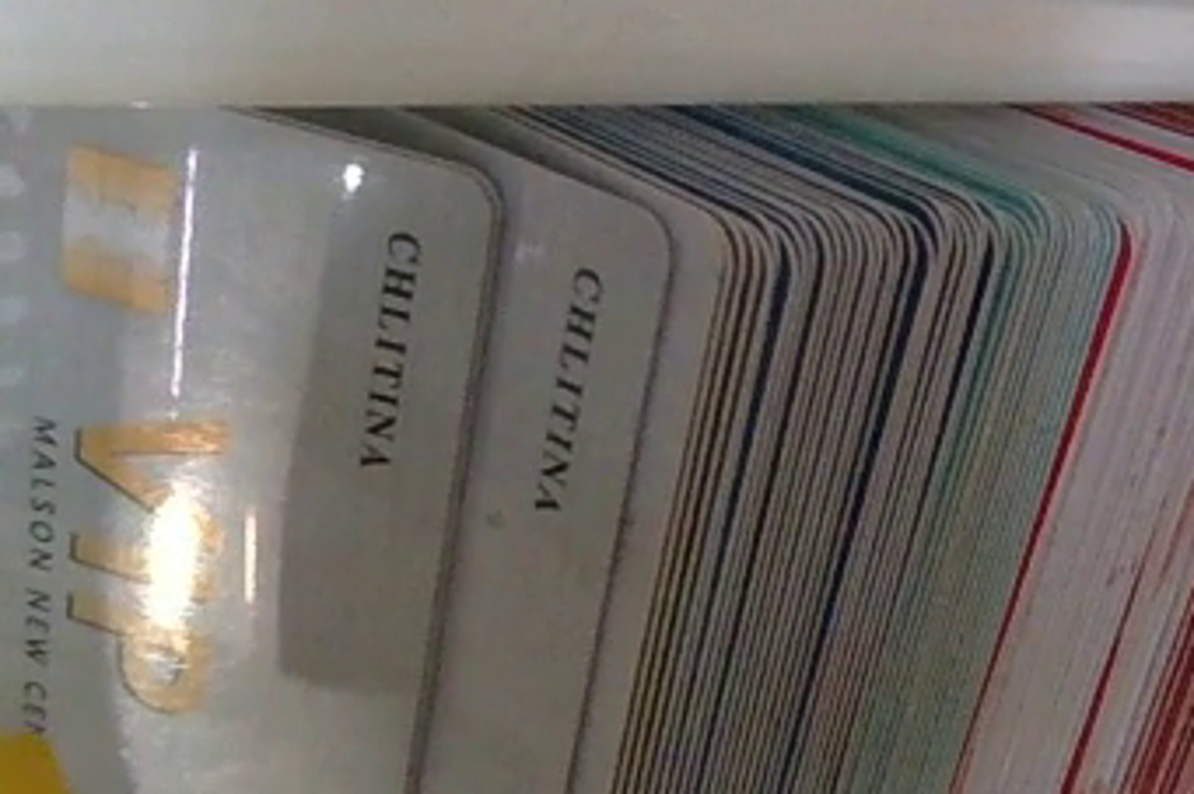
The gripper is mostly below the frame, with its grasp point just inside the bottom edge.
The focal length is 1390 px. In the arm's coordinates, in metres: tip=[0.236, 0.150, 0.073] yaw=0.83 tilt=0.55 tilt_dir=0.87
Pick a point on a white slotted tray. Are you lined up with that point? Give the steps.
White slotted tray: at (295, 33)
Spot straight below the gripper: (701, 744)
Error right in the picture ≈ -0.016 m
Error up in the picture ≈ 0.050 m
Picture right, in the arm's axes = (cos(yaw), sin(yaw)) = (cos(0.83), sin(0.83)) = (0.675, 0.738)
Picture up, in the arm's axes = (-sin(yaw), cos(yaw)) = (-0.738, 0.675)
Move = error right × picture right + error up × picture up = -0.016 × (0.675, 0.738) + 0.050 × (-0.738, 0.675) = (-0.048, 0.022) m
Target = tip + move = (0.236, 0.150) + (-0.048, 0.022) = (0.188, 0.172) m
Distance to move = √((-0.048)² + 0.022²) = 0.053 m
Lined up (within 0.02 m)? 0.053 ≥ 0.02, so no
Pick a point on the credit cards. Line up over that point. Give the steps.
Credit cards: at (992, 547)
Spot straight below the gripper: (701, 744)
Error right in the picture ≈ 0.025 m
Error up in the picture ≈ 0.007 m
Picture right, in the arm's axes = (cos(yaw), sin(yaw)) = (cos(0.83), sin(0.83)) = (0.675, 0.738)
Picture up, in the arm's axes = (-sin(yaw), cos(yaw)) = (-0.738, 0.675)
Move = error right × picture right + error up × picture up = 0.025 × (0.675, 0.738) + 0.007 × (-0.738, 0.675) = (0.012, 0.023) m
Target = tip + move = (0.236, 0.150) + (0.012, 0.023) = (0.248, 0.173) m
Distance to move = √(0.012² + 0.023²) = 0.026 m
Lined up before moving (within 0.02 m)? 0.026 ≥ 0.02, so no
